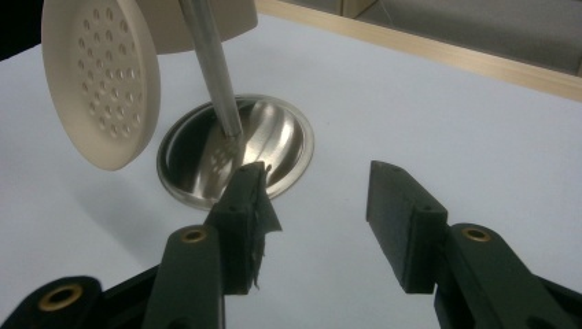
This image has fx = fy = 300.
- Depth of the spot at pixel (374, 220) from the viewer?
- About 9.6 centimetres.
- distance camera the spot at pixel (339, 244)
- It's 21.6 centimetres away.
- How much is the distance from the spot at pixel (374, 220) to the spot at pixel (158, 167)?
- Best guess: 22.6 centimetres.
